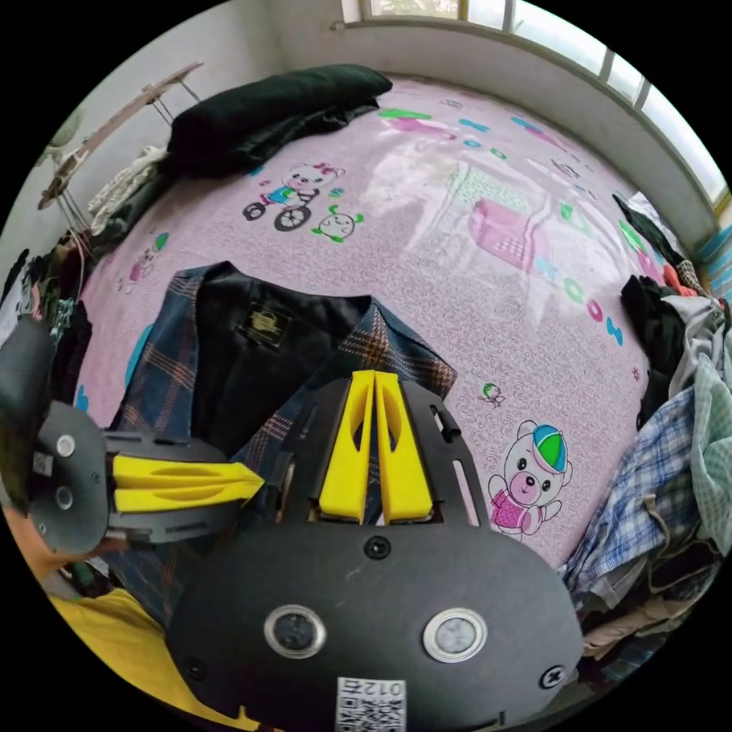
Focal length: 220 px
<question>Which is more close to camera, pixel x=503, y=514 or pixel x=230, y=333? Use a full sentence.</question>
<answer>Checking pixel x=503, y=514 against pixel x=230, y=333, the one with less depth is pixel x=503, y=514.</answer>
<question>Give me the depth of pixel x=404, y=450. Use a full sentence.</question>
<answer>The z-distance from the camera to pixel x=404, y=450 is 0.074 meters.</answer>
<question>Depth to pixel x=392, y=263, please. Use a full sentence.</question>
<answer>Measured from the camera, pixel x=392, y=263 is 0.238 meters away.</answer>
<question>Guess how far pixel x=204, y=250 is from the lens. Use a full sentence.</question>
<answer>From the lens, pixel x=204, y=250 is about 0.265 meters away.</answer>
